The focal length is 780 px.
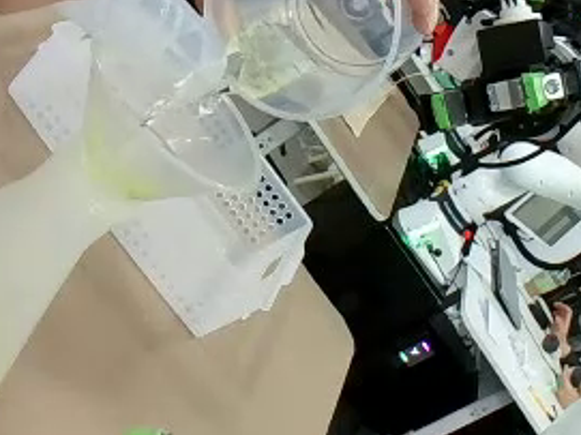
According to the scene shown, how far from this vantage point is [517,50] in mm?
556

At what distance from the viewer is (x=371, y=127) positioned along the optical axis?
2.104 m

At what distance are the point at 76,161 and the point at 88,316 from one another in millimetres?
234

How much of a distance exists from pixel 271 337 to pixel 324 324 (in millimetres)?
128

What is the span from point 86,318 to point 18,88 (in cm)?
20.2

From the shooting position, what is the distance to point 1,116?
0.592m

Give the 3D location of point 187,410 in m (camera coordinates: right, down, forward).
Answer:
(-0.082, 0.149, 0.591)

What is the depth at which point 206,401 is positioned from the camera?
24.42 inches

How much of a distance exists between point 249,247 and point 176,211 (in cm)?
11.0

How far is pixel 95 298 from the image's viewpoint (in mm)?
575

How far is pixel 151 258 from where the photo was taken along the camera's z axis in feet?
2.093

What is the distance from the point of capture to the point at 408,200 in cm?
221.0

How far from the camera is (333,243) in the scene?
220.3 centimetres

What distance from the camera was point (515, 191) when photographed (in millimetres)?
1825

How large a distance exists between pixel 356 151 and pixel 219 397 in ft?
4.247

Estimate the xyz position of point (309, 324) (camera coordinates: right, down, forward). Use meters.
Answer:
(0.020, 0.119, 0.857)

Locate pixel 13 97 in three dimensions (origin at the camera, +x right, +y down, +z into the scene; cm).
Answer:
(-23.2, -9.9, 61.7)

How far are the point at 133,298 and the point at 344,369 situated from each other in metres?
0.323
